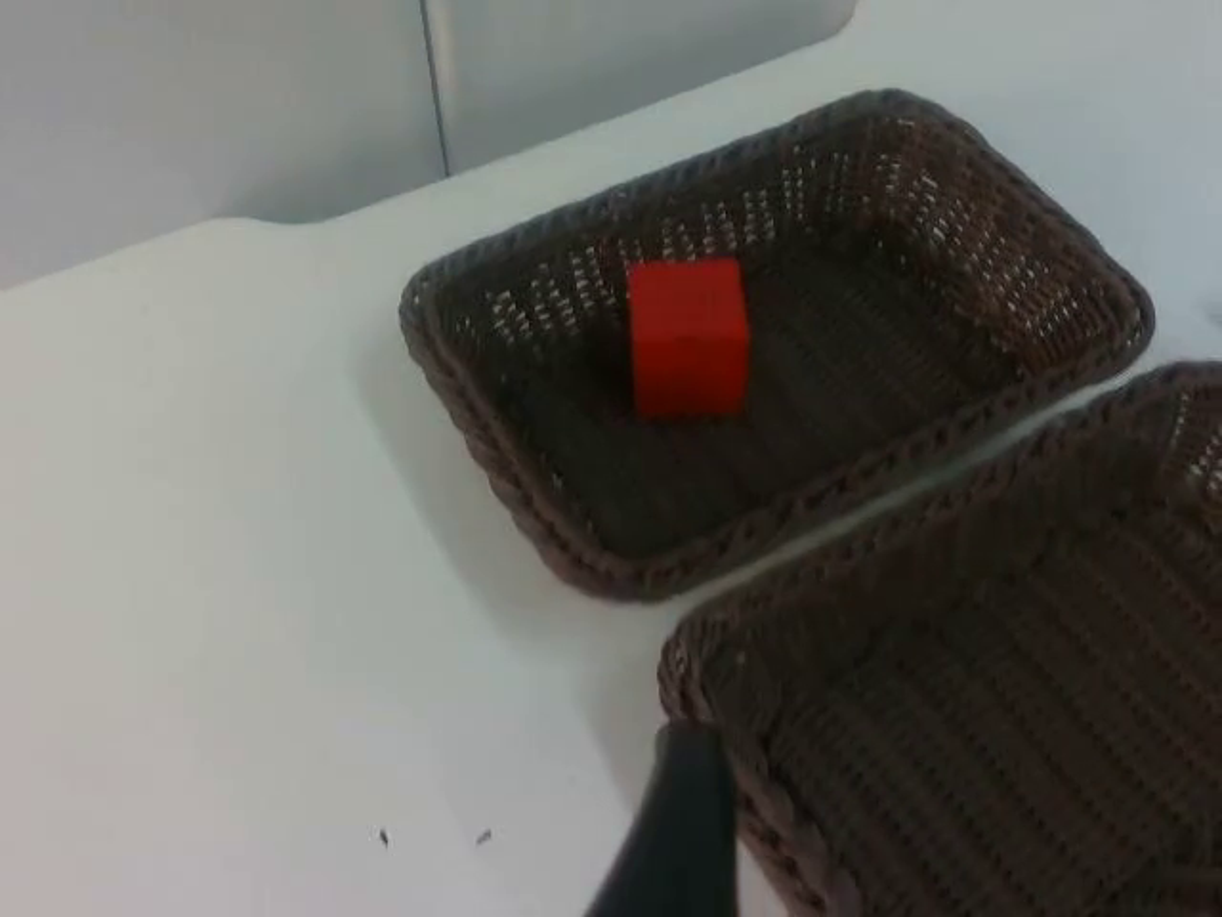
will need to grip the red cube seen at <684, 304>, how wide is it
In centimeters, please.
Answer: 4.8 centimeters
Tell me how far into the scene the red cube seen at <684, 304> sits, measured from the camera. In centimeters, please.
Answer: 50.0 centimeters
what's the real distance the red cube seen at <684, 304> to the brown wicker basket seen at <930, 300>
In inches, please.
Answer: 5.7 inches
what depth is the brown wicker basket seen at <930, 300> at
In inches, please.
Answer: 22.6 inches
